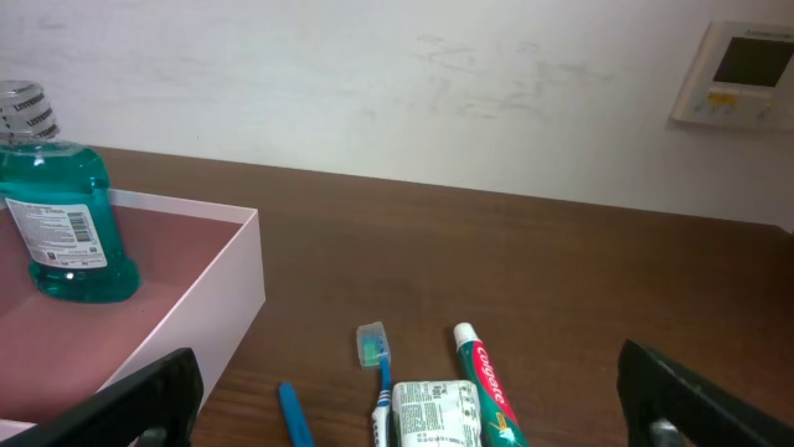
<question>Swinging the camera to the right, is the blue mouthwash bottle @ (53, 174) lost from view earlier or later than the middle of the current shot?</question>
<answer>earlier</answer>
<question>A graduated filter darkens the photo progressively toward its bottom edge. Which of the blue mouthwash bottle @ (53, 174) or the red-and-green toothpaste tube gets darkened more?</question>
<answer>the red-and-green toothpaste tube</answer>
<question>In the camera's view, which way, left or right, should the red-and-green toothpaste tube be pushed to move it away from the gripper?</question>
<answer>right</answer>
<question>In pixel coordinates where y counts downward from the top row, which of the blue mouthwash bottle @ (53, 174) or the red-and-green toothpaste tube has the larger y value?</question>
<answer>the red-and-green toothpaste tube</answer>
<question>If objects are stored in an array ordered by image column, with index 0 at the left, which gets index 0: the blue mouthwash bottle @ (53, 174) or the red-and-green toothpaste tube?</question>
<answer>the blue mouthwash bottle</answer>
